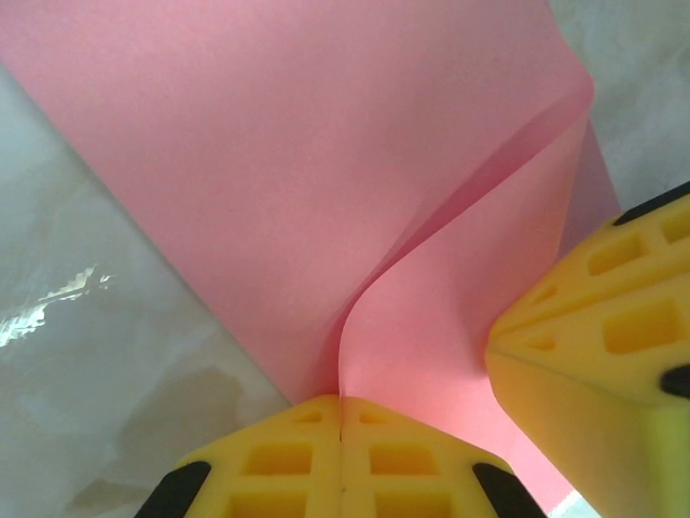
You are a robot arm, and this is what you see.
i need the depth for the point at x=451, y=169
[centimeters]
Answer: 9.1 cm
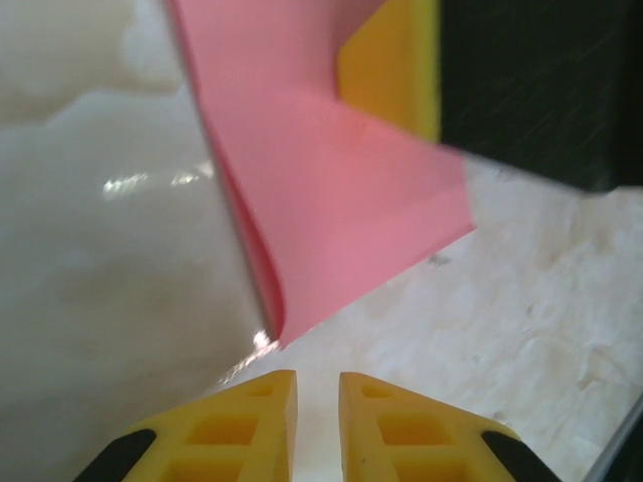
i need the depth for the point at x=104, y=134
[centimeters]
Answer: 8.1 cm
